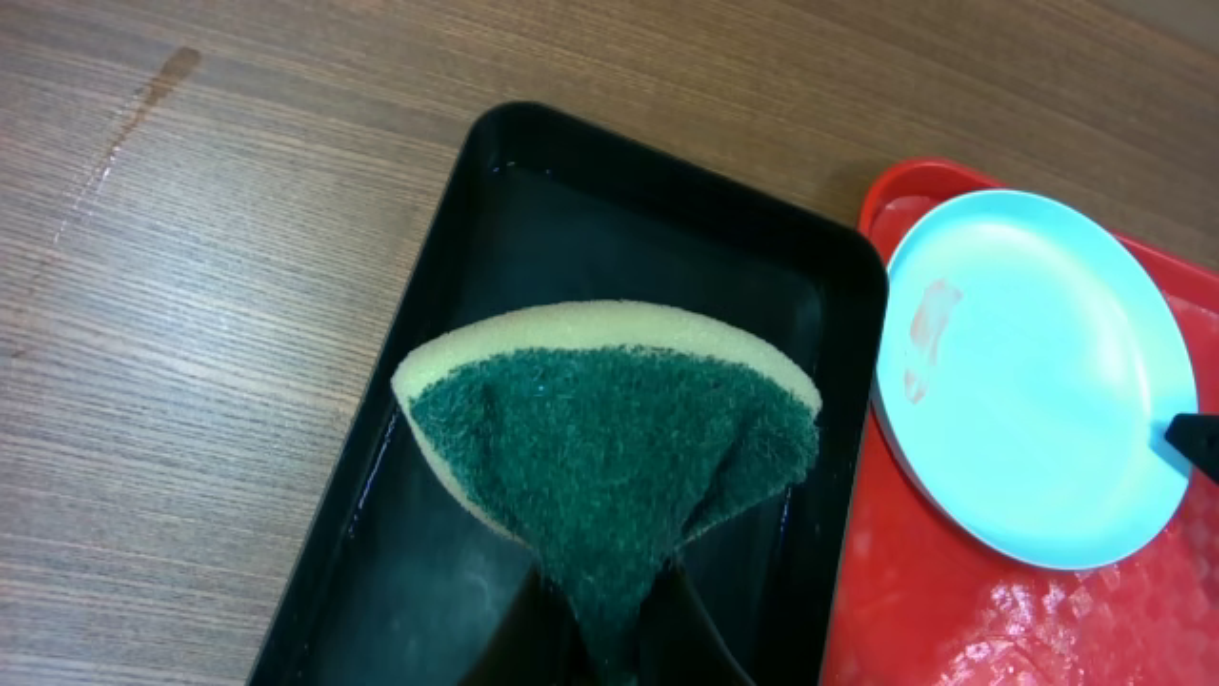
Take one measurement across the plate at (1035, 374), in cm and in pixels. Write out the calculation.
Actual span ≈ 18.7 cm
Opposite edges: (1016, 557), (1060, 204)
Apparent span = √((1060 - 1016)² + (557 - 204)²) = 356 px
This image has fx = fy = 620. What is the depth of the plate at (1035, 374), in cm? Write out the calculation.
Distance from the camera = focal length · actual span / apparent span = 620 · 18.7 / 356 = 32.6 cm
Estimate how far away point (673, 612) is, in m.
0.07
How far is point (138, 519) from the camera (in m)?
0.22
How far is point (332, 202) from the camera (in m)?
0.26
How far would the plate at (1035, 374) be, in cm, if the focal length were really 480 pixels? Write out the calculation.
Distance from the camera = focal length · actual span / apparent span = 480 · 18.7 / 356 = 25.2 cm
